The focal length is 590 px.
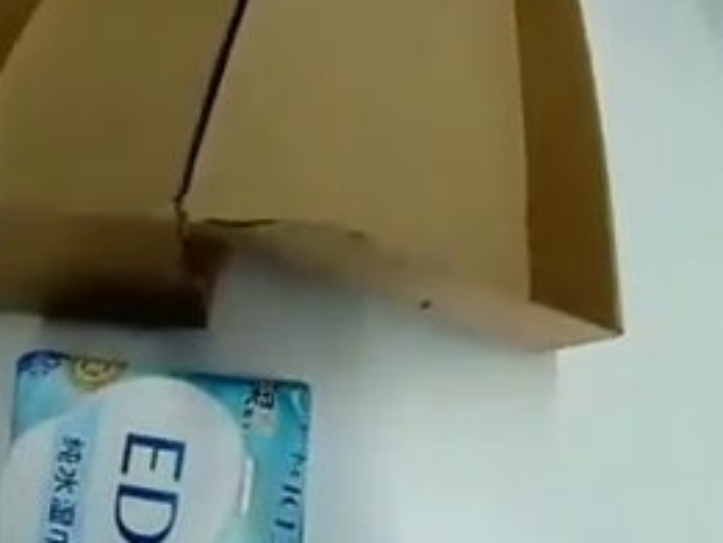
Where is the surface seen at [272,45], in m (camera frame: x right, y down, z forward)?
(-0.031, -0.075, 0.183)

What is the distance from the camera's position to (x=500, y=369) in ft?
0.784

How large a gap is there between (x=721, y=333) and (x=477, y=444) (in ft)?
0.506

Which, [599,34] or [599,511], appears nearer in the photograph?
[599,511]

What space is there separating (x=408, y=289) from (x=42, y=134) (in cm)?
20.2

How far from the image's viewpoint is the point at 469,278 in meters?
0.164

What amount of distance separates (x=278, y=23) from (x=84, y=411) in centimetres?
13.6

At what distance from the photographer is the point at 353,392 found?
0.226 metres

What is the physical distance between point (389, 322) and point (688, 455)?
0.156 meters

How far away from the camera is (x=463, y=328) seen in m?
0.244

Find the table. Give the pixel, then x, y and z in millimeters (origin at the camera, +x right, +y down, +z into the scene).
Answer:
(718, 355), at (184, 38, 260)

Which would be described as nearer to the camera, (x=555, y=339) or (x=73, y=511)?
(x=73, y=511)

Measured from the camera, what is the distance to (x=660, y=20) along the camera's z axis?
0.370 meters

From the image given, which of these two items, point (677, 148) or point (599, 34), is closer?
point (677, 148)

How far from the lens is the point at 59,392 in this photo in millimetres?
155

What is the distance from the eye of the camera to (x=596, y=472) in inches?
8.92

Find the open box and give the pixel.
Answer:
[220, 51]

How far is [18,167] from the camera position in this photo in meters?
0.243

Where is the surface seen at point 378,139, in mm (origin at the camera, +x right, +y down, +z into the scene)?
(5, -48, 208)
